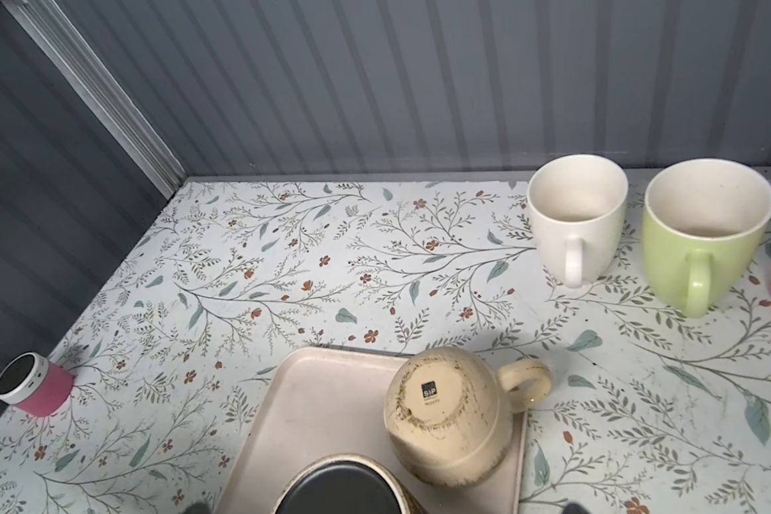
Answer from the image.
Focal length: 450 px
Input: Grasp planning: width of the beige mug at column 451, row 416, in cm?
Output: Roughly 9.5 cm.
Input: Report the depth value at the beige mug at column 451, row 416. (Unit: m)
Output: Roughly 0.312 m.
